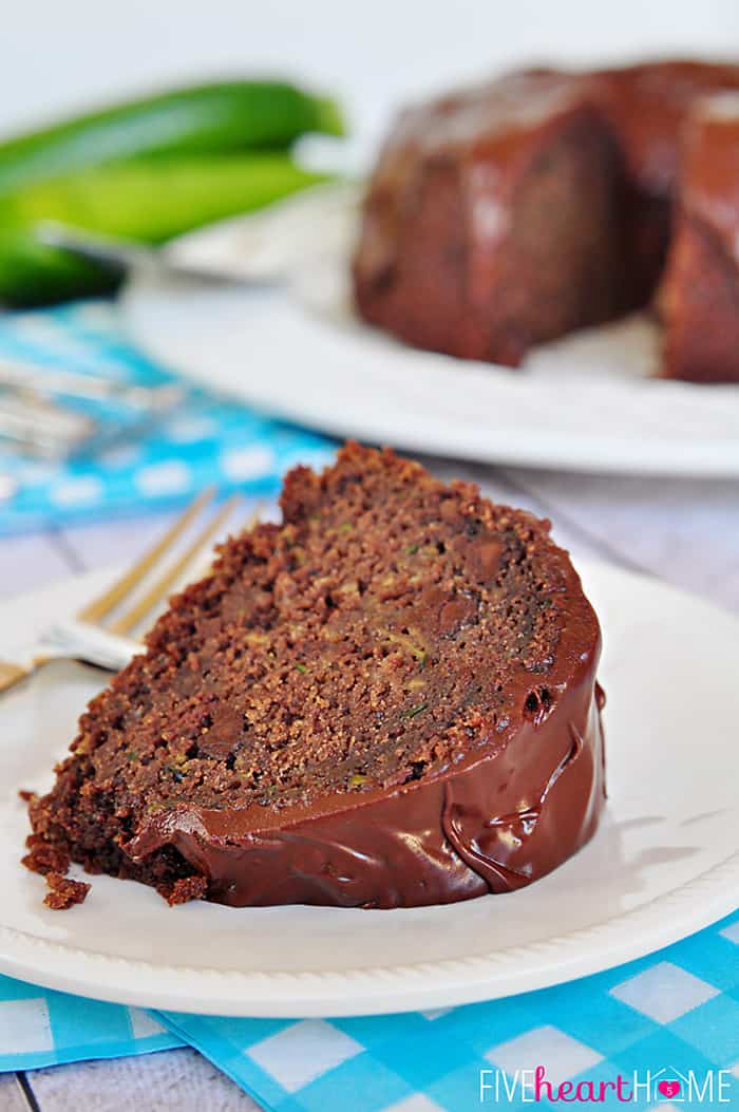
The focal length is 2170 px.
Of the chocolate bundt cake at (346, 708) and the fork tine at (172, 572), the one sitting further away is the fork tine.
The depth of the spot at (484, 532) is 35.4 centimeters.
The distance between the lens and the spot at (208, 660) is 34.9 centimeters.
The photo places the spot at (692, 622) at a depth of 37.2 centimeters.
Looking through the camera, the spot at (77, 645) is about 36.9 centimeters away.
